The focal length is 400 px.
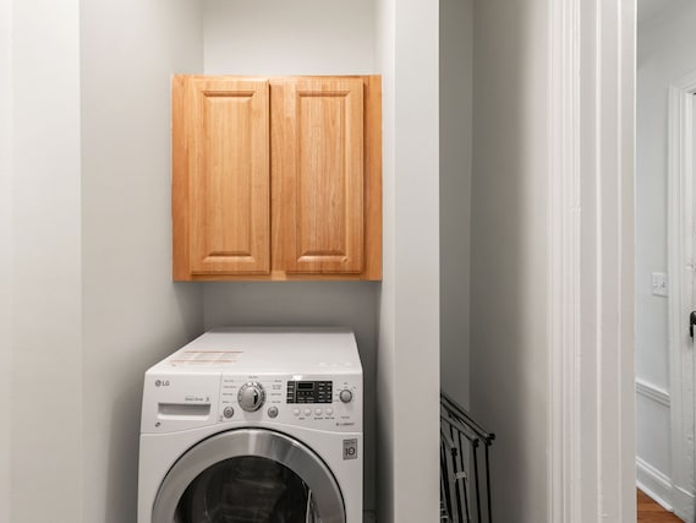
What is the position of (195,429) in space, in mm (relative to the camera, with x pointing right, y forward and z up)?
(-425, 1115, -466)

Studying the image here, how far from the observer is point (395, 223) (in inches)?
45.7

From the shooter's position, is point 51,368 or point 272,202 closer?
point 51,368

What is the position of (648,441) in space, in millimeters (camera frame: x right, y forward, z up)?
(1765, 2342, -1055)

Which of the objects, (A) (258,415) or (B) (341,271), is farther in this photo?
(B) (341,271)

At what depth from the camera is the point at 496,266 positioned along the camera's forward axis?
5.13 feet

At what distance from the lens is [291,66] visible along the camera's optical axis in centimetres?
180

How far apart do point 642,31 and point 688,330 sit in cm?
173

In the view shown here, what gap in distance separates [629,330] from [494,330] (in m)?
0.61

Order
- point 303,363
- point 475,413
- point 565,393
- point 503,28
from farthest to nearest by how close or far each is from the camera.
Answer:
point 475,413 > point 503,28 > point 303,363 > point 565,393

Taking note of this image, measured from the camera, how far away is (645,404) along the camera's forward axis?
2375 millimetres

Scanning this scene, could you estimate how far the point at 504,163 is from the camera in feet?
4.87

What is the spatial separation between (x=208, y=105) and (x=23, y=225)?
2.52 ft

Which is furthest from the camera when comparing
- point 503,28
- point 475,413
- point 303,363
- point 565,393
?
point 475,413

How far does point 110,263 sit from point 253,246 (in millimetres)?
514

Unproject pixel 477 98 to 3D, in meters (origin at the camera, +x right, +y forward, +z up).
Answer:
(0.58, 1.79, 0.73)

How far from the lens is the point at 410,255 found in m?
1.16

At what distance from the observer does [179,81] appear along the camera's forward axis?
4.98ft

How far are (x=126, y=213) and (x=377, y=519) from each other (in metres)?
1.52

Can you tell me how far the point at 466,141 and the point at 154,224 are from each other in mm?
1372

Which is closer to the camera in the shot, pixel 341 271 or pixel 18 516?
pixel 18 516

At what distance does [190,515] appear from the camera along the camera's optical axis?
117 cm

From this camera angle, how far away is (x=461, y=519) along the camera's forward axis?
1269 mm
